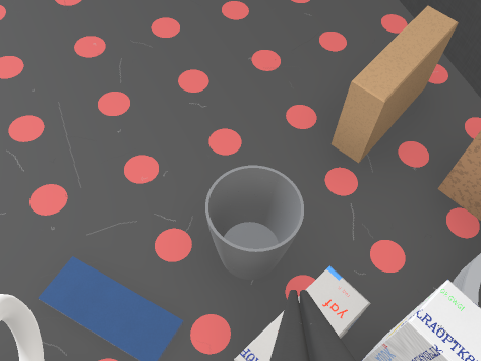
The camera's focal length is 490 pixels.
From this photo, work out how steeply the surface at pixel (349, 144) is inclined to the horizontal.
90°
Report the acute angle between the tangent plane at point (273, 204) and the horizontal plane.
82°
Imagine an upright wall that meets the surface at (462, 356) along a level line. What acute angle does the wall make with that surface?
90°
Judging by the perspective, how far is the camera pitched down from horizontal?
58°
